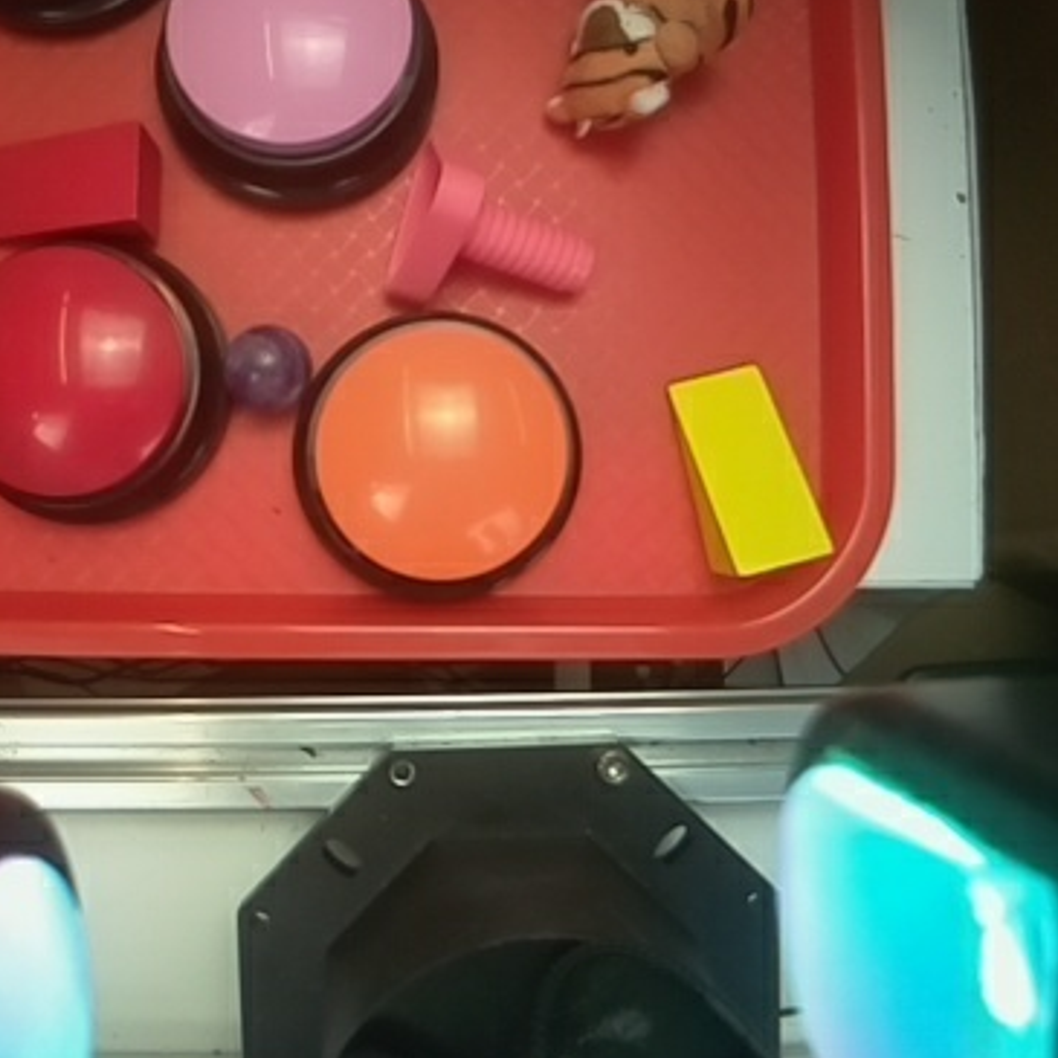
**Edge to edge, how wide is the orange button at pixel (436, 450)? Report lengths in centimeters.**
8.5 centimeters

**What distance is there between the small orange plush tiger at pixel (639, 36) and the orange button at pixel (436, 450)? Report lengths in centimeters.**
13.5 centimeters

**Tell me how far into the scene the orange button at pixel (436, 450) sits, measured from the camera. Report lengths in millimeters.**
280 millimeters

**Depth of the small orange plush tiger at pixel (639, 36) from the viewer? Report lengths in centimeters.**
27.6 centimeters

